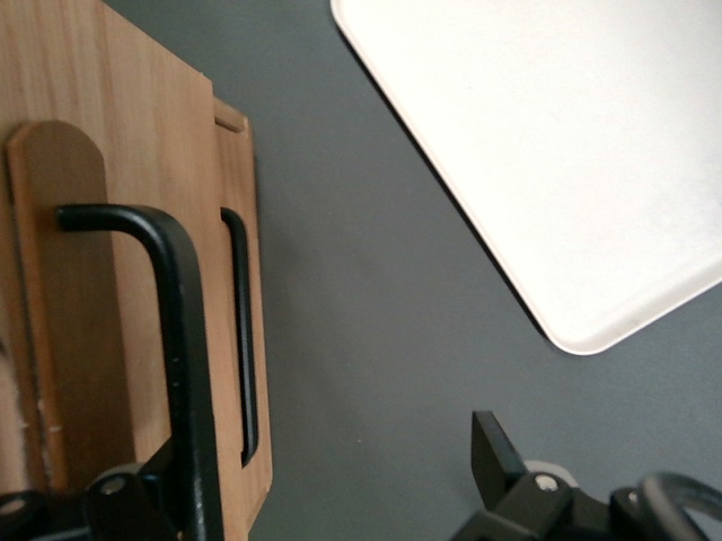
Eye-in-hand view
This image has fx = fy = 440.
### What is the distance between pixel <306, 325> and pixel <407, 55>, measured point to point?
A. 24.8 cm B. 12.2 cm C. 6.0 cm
A. 24.8 cm

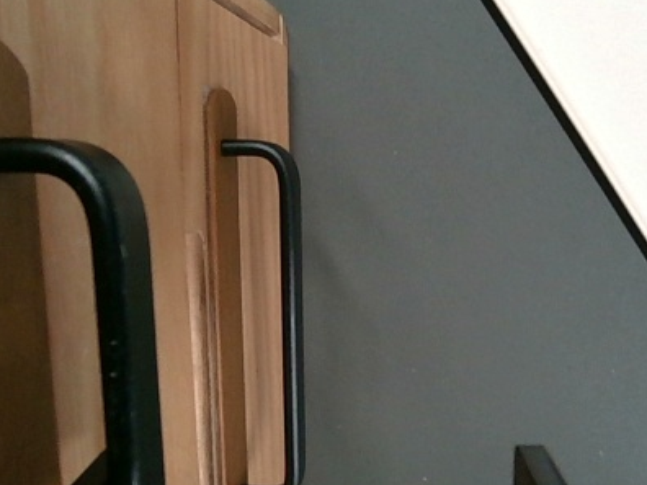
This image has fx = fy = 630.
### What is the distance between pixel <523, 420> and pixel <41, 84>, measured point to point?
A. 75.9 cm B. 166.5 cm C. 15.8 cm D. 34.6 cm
D. 34.6 cm

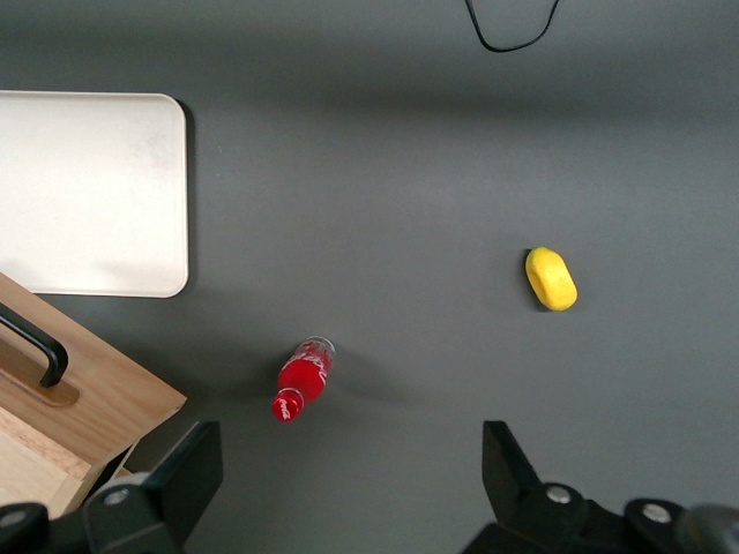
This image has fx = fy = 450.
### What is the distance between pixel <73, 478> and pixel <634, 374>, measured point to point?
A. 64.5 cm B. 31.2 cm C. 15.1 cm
A. 64.5 cm

